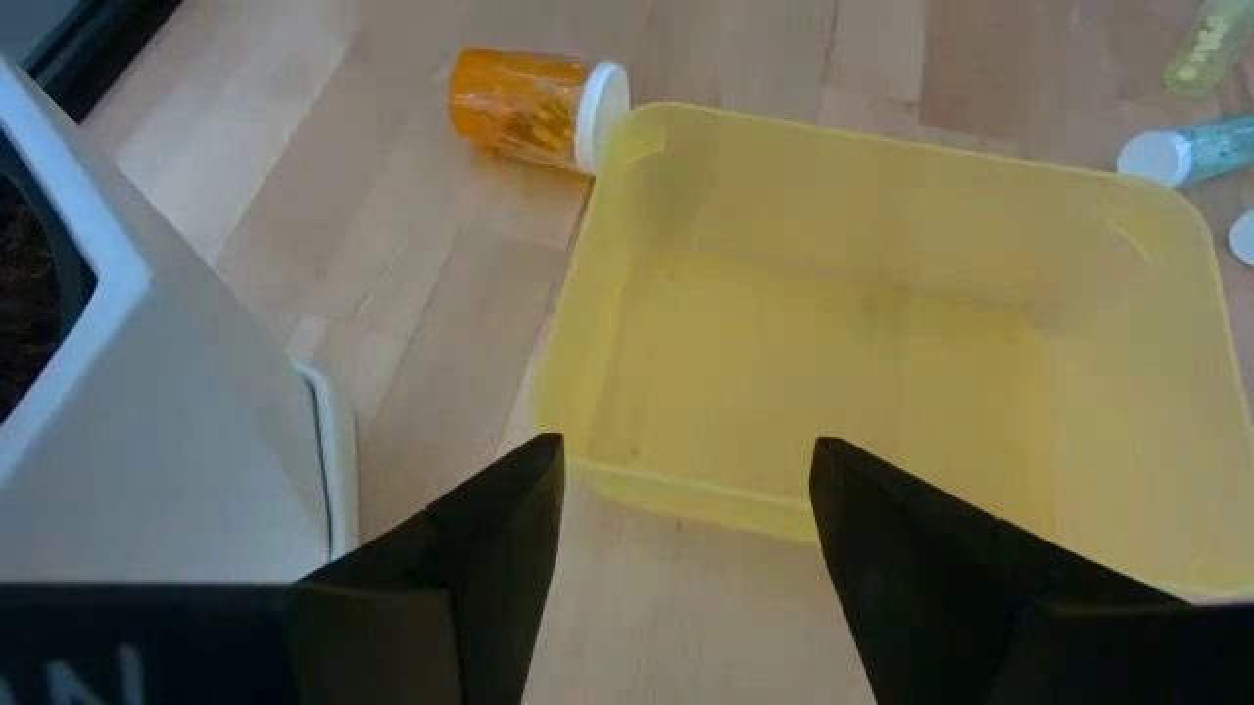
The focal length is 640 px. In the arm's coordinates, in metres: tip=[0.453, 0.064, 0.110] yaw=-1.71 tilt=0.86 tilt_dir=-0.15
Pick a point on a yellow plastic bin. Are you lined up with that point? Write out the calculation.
Yellow plastic bin: at (882, 363)
Where the gripper would land if lowered vertically: (659, 585)
Offset right in the picture ≈ 0.087 m
Offset up in the picture ≈ 0.082 m
Picture right, in the arm's axes = (cos(yaw), sin(yaw)) = (cos(-1.71), sin(-1.71)) = (-0.139, -0.990)
Picture up, in the arm's axes = (-sin(yaw), cos(yaw)) = (0.990, -0.139)
Move = offset right × picture right + offset up × picture up = 0.087 × (-0.139, -0.990) + 0.082 × (0.990, -0.139) = (0.069, -0.098) m
Goal = tip + move = (0.453, 0.064) + (0.069, -0.098) = (0.522, -0.034) m
Distance to move = √(0.069² + (-0.098)²) = 0.120 m
Lined up (within 0.02 m)? 0.120 ≥ 0.02, so no
